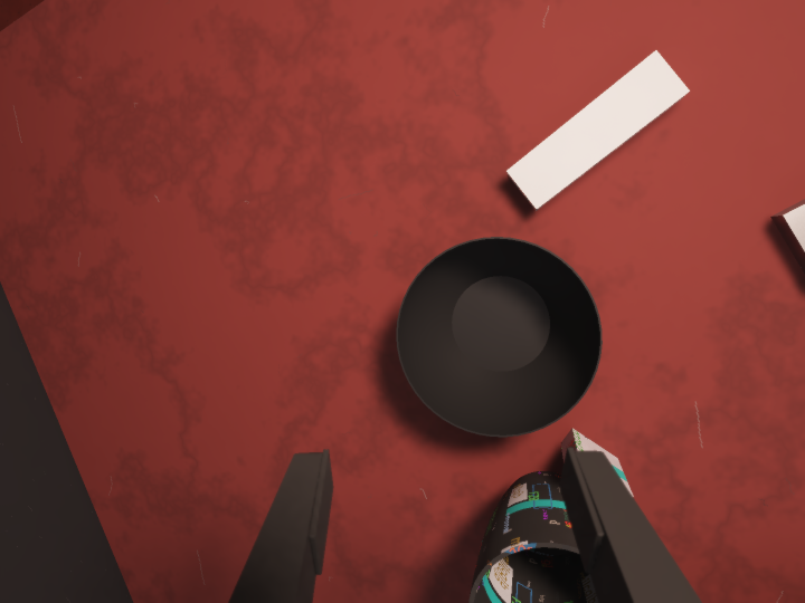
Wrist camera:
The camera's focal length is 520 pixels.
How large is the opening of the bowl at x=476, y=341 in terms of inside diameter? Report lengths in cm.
11.3
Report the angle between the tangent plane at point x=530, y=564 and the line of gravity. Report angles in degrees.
13
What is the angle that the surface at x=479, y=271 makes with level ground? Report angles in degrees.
52
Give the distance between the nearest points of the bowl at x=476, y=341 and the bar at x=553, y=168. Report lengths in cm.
3.0
